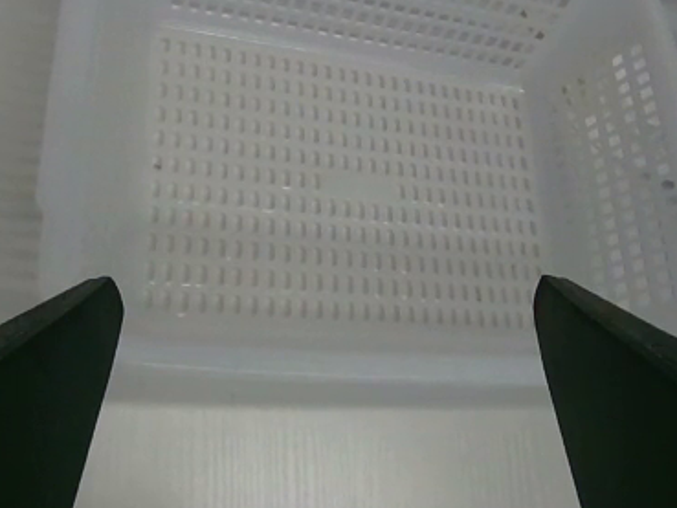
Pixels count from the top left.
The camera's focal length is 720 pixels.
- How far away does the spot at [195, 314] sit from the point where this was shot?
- about 15.1 in
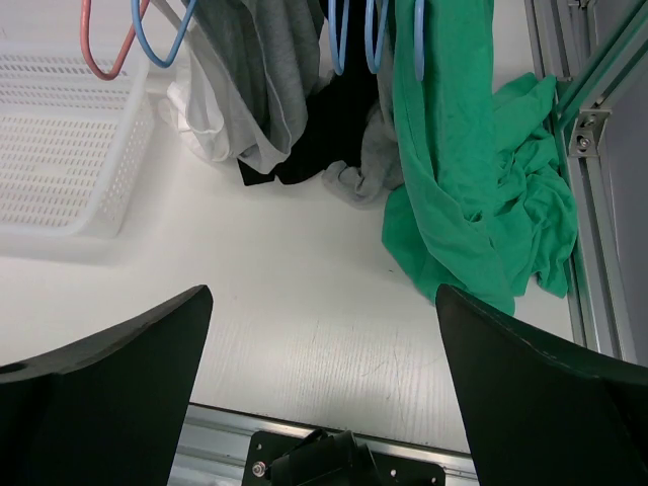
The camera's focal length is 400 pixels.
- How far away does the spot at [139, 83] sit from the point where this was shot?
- about 18.7 in
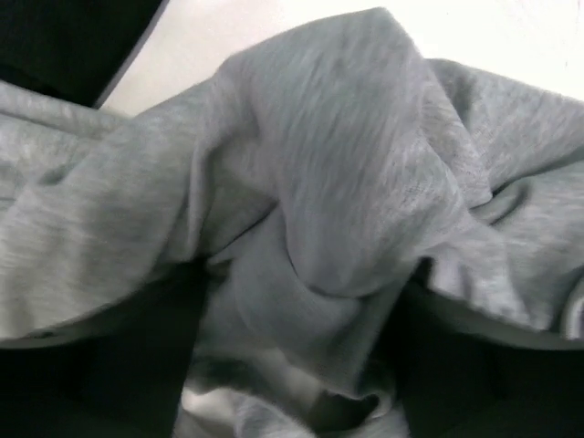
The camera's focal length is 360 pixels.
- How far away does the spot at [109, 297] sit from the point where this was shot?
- about 4.8 in
